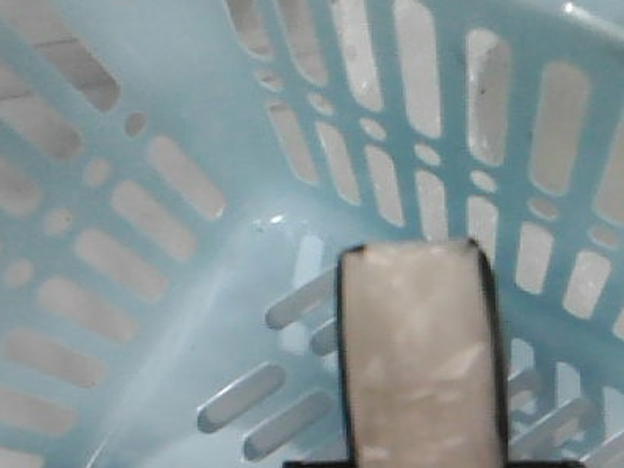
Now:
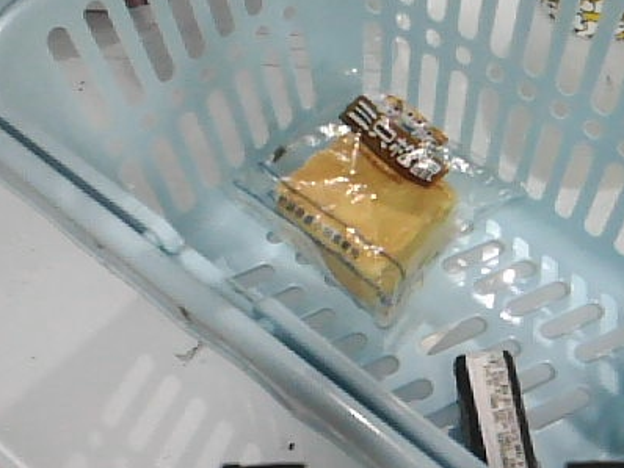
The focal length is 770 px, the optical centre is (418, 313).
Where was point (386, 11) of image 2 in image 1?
[291, 90]
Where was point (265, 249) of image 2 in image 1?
[199, 445]
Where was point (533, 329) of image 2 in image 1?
out of view
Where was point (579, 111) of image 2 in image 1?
out of view
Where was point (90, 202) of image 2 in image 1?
out of view
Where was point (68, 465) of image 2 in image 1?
out of view
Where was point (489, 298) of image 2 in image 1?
out of view
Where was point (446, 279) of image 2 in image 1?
hidden
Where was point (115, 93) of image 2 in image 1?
out of view
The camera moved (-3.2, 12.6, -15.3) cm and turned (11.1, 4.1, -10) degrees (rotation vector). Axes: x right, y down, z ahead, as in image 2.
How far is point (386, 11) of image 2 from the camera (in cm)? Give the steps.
In image 1: (291, 90)
Lens distortion: small
Corrected for the turn = (291, 90) rotated by (-11.1, -4.1, 10) degrees = (267, 220)
Parallax in y = 220 - 11 = 209 px
Pixels from centre = 220 - 313 = -93 px
Depth = (focal length * move down - pixels from centre * move ahead) / parallax = (770 * 12.6 - (-93) * (-15.3)) / 209 = (9702 - 1422.9) / 209 = 8279.1 / 209 = 39.6 cm
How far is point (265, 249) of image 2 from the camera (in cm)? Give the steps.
In image 1: (199, 445)
Lens distortion: small
Corrected for the turn = (199, 445) rotated by (-11.1, -4.1, 10) degrees = (91, 561)
Parallax in y = 561 - 249 = 312 px
Pixels from centre = 561 - 313 = 248 px
Depth = (focal length * move down - pixels from centre * move ahead) / parallax = (770 * 12.6 - 248 * (-15.3)) / 312 = (9702 - (-3794.4)) / 312 = 13496.4 / 312 = 43.3 cm
